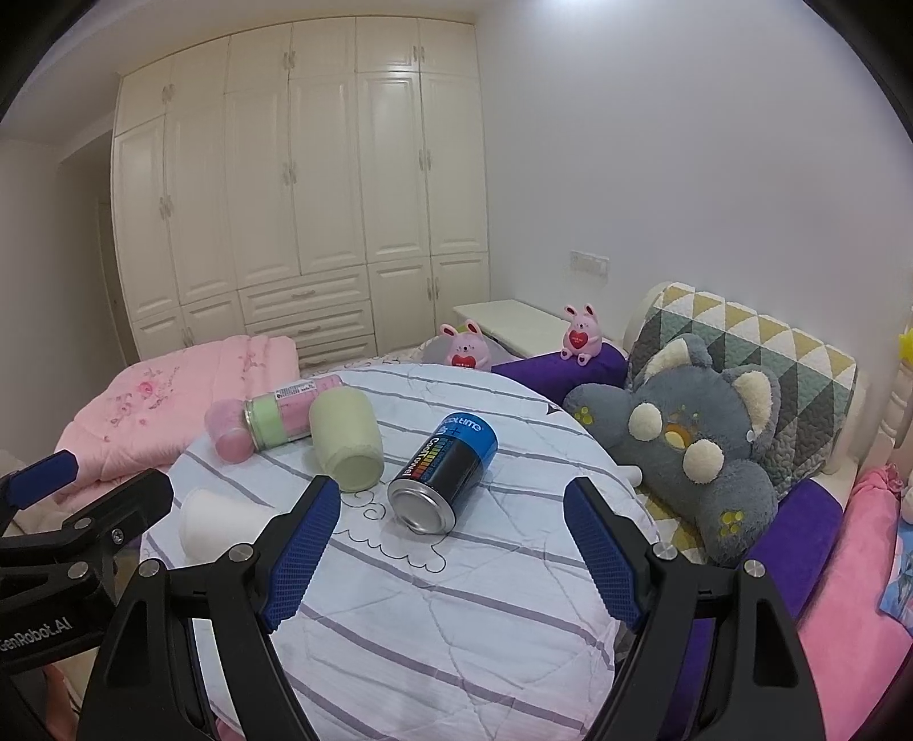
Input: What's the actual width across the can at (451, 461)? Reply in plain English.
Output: The can at (451, 461): about 5.5 cm.
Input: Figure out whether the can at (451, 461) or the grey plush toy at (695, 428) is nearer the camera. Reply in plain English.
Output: The can is nearer the lens.
